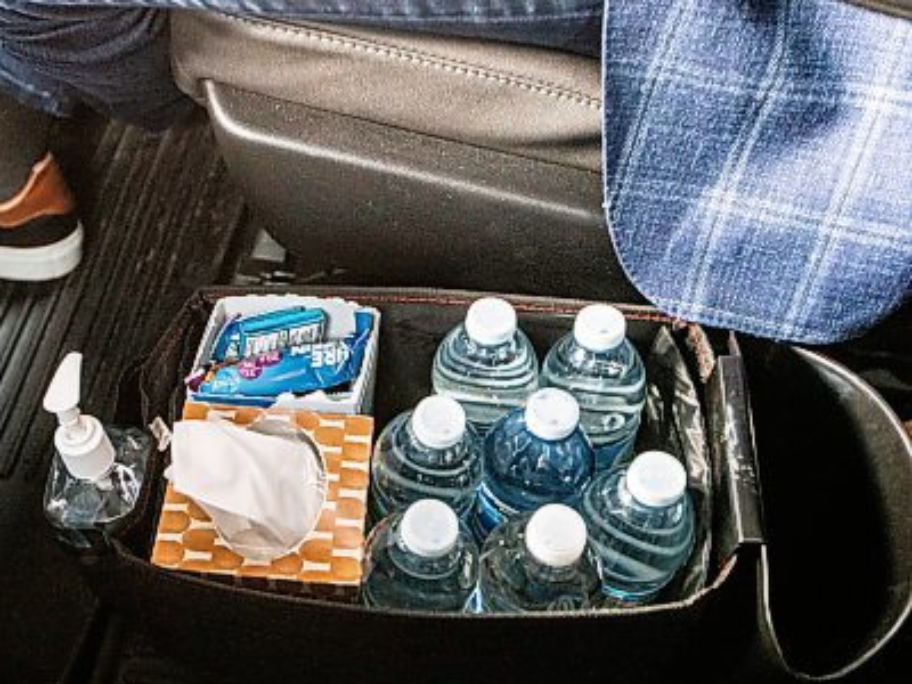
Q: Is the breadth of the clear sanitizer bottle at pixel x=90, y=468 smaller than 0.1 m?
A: yes
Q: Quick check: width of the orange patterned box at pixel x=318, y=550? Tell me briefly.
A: 0.118 m or so.
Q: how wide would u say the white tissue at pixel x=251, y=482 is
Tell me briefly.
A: The white tissue at pixel x=251, y=482: about 0.097 m.
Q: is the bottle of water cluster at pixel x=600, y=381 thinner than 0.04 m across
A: no
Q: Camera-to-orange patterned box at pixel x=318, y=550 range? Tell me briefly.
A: Estimated at 1.075 m.
